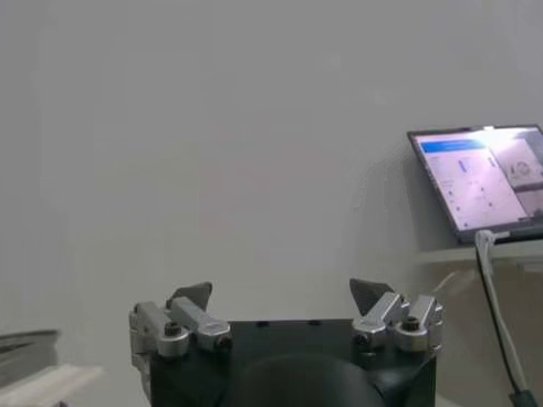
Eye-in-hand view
nearest pick (pixel x=478, y=49, pixel x=482, y=199) ... Pixel x=482, y=199
pixel x=79, y=68 depth value ... 624 millimeters
pixel x=371, y=111 distance to camera ... 738 millimeters
distance camera to pixel x=158, y=68 ... 653 millimeters
pixel x=291, y=180 range from camera ... 675 millimeters
depth at pixel x=354, y=136 ... 719 millimeters
spatial distance pixel x=371, y=111 to pixel x=158, y=68 ... 415 millimeters
